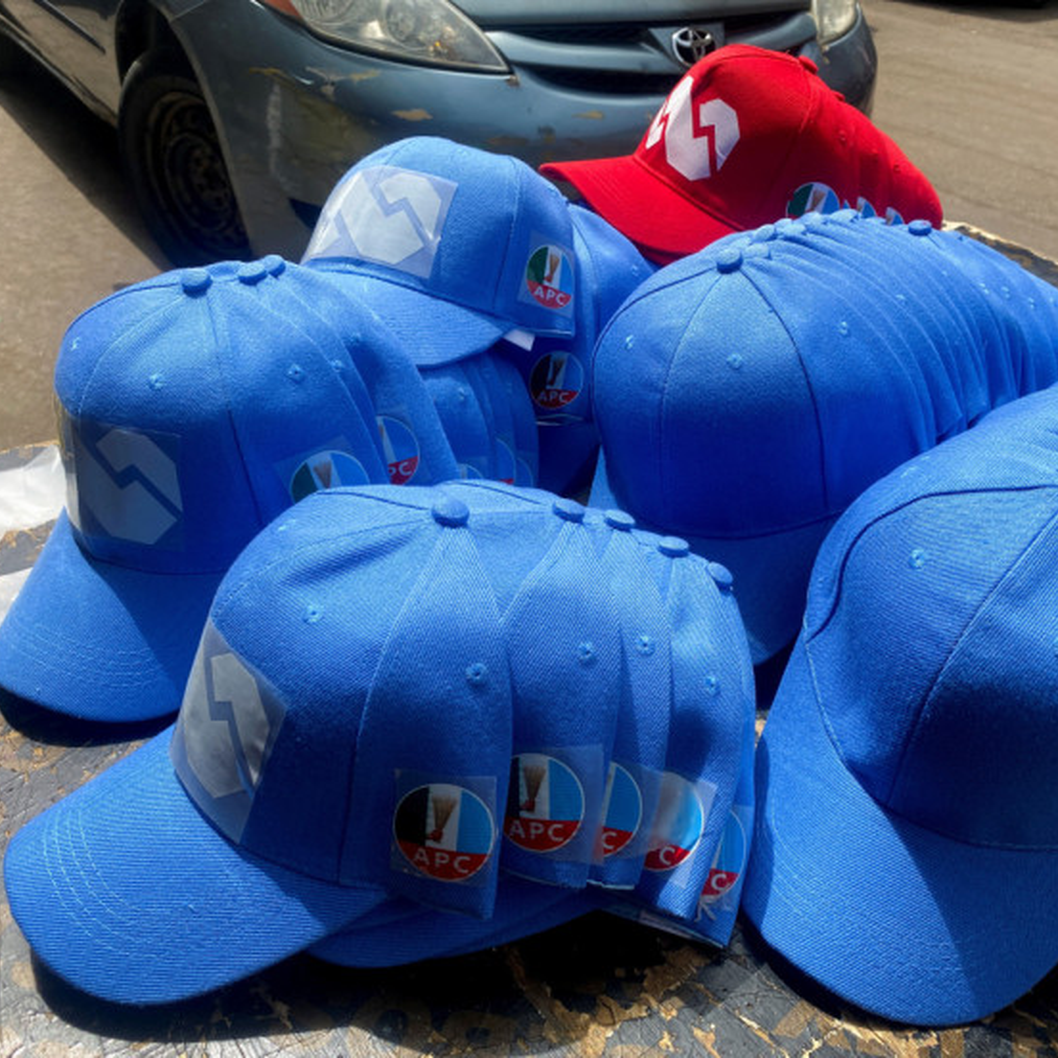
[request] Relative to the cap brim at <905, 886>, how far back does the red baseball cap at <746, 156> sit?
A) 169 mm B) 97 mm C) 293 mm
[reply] C
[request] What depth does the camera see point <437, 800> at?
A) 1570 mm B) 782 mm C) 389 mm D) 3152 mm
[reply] B
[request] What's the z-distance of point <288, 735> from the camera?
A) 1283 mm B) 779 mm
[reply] B
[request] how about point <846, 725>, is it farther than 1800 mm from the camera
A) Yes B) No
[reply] B
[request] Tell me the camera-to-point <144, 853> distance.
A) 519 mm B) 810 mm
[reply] B
